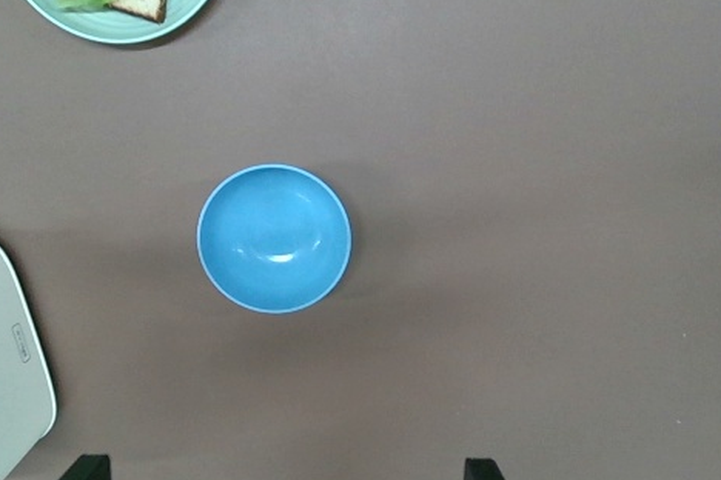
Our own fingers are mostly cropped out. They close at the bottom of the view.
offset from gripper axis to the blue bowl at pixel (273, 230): 42 millimeters left, 41 millimeters up
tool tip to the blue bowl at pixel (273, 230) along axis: 403 millimeters
